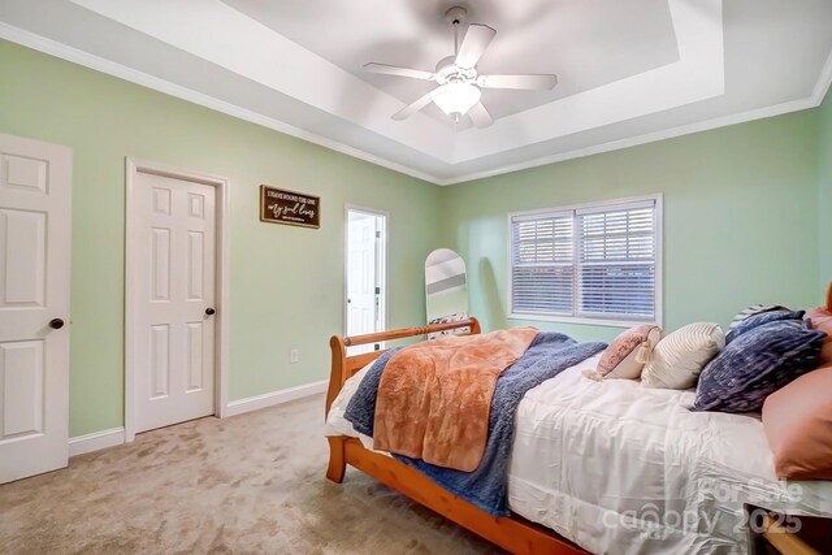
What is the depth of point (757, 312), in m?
2.402
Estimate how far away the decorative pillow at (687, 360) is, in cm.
161.0
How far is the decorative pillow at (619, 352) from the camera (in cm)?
179.3
